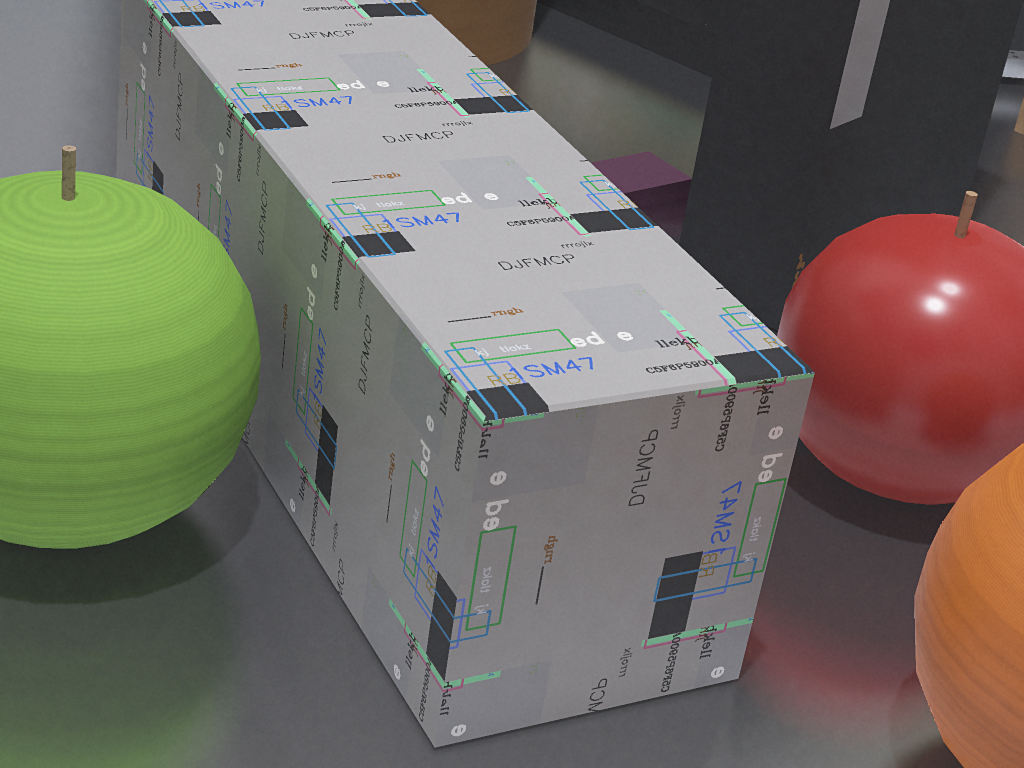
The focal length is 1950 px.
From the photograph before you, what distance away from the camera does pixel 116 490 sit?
35.9 cm

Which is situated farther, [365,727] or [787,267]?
[787,267]

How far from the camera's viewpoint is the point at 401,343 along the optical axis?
1.123 feet

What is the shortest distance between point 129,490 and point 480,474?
0.249 ft

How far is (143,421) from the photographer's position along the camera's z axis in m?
0.35

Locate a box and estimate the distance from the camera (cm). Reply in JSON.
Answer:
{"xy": [470, 360], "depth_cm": 33.0}

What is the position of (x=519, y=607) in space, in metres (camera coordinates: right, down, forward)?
(0.001, 0.039, 0.343)

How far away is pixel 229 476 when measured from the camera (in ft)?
1.37

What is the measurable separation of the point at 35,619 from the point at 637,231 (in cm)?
13.7

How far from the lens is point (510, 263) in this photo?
0.36 m

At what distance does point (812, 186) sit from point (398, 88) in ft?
0.38

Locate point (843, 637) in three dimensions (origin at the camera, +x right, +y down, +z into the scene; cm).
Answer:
(6.8, 5.2, 39.8)

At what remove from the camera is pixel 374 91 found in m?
0.42

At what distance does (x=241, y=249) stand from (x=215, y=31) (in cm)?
5.8

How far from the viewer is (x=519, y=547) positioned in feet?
1.10

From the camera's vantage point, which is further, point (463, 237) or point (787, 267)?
point (787, 267)

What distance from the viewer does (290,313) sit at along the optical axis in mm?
391

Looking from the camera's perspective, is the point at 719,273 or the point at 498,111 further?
the point at 719,273
